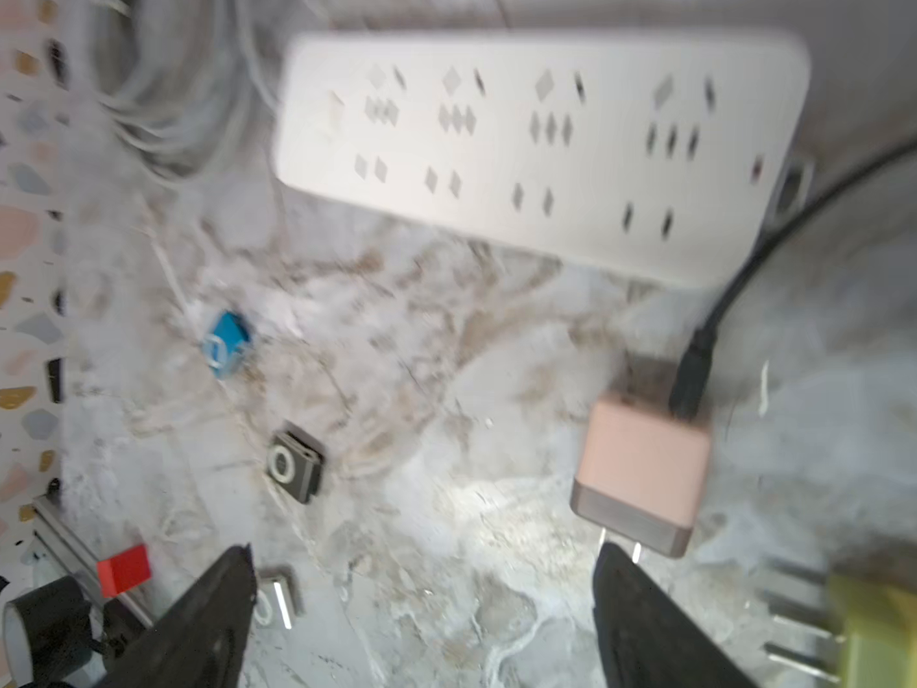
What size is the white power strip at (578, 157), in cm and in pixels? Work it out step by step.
Actual size: about 23.3 cm
Edges: (275, 155), (783, 159)
Size in the image = sqrt((783 - 275)^2 + (159 - 155)^2) = 508 px
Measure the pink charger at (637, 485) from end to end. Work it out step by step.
Actual size: about 4.5 cm
Edges: (622, 535), (660, 411)
Size in the image = sqrt((660 - 622)^2 + (535 - 411)^2) = 130 px
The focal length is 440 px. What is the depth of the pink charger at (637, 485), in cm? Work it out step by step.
Depth = focal length * actual size / size in the image = 440 * 4.5 / 130 = 15.2 cm
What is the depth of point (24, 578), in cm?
56.5
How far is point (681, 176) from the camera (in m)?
0.149
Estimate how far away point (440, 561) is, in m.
0.237
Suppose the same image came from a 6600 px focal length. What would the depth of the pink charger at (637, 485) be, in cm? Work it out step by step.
Depth = focal length * actual size / size in the image = 6600 * 4.5 / 130 = 228.5 cm
